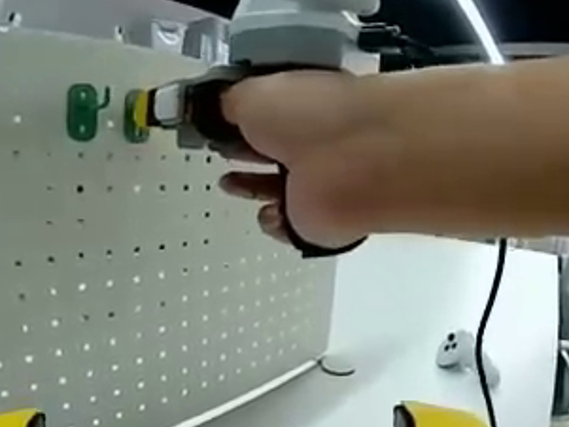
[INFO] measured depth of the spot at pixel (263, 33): 18.7 cm.
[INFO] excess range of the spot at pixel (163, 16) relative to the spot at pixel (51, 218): 272.6 cm.
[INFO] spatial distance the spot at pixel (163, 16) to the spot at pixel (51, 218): 330.5 cm.
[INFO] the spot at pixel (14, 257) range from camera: 23.2 cm.
